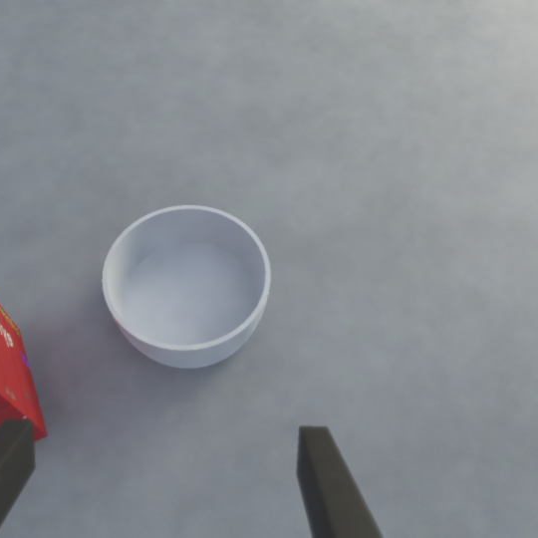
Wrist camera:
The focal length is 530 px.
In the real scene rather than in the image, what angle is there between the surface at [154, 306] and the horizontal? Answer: 0 deg.
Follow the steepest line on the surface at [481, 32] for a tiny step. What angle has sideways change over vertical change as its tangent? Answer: 90 deg.
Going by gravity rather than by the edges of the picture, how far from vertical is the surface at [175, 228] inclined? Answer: 6 deg.
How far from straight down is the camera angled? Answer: 31 deg.
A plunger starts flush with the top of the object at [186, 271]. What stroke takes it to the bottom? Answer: 0.026 m.
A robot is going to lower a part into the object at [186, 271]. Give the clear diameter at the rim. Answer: 0.072 m.
